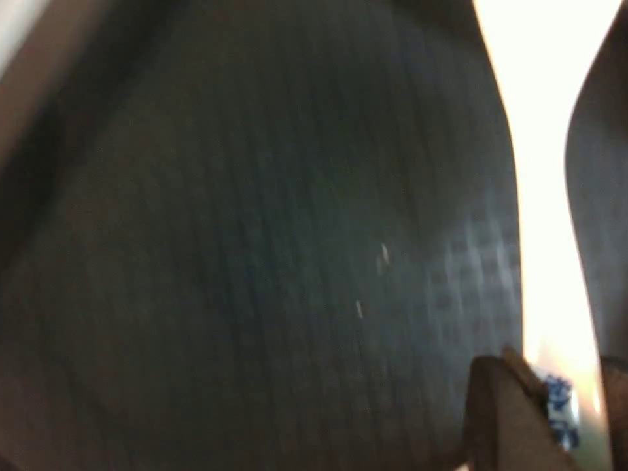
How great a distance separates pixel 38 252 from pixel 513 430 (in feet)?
0.84

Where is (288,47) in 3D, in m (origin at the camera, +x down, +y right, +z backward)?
(-0.088, -0.012, -0.280)

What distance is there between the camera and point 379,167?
0.27m

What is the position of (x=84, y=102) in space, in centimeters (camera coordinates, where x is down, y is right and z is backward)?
(-6.1, -10.5, -27.6)

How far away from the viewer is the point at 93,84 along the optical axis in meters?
0.28

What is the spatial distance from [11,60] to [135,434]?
0.605 feet

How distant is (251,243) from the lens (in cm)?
27.0

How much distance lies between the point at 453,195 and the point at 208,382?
13.6 centimetres

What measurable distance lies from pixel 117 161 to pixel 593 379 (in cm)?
24.0

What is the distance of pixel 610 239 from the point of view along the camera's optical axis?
24.5 cm

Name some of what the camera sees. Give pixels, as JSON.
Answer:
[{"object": "spoon handle", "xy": [560, 400]}]

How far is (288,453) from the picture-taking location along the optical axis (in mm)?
252

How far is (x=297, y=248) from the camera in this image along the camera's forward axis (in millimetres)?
267

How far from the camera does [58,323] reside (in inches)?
10.95

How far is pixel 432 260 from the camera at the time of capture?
0.844 ft
